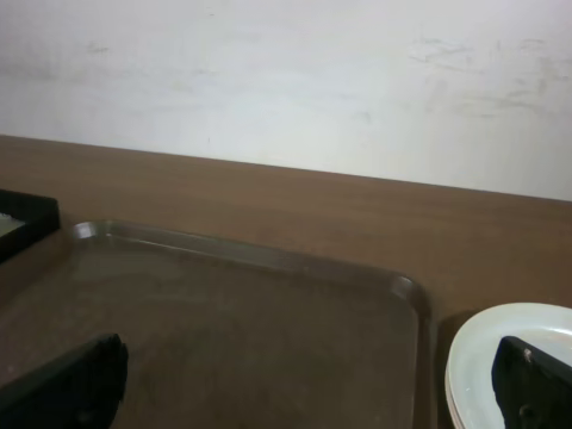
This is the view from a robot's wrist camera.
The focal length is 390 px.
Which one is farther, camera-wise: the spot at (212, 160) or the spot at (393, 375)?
spot at (212, 160)

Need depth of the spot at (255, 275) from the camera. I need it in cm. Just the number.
39.5

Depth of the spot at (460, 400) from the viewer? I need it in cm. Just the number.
24.7

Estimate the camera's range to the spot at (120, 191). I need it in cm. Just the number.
57.7

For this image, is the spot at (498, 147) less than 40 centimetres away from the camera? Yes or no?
No

